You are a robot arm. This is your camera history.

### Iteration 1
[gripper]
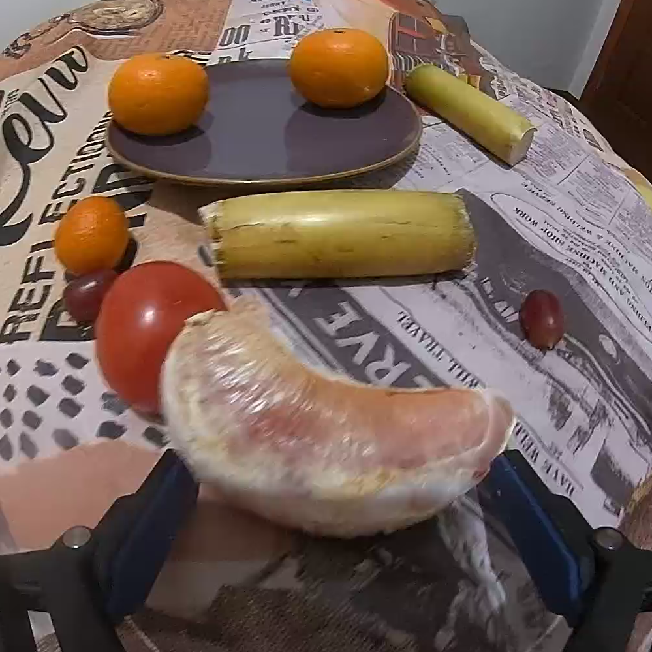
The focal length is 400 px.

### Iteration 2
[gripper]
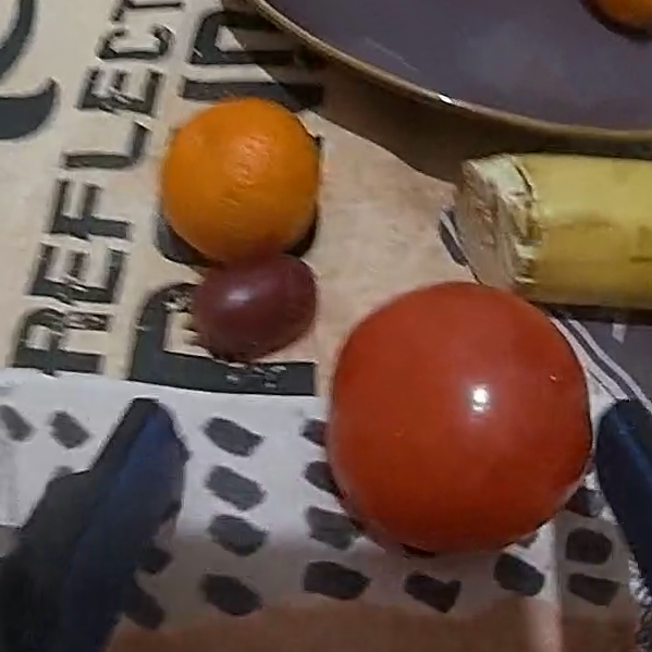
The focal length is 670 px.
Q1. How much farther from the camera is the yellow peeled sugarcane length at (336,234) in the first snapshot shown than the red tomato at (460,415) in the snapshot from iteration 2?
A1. 4.4cm

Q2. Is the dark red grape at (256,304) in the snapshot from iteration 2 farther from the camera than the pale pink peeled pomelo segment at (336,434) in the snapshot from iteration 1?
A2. yes

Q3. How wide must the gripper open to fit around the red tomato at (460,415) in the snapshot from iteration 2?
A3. 4.6cm

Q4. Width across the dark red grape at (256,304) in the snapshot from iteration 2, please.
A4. 2.8cm

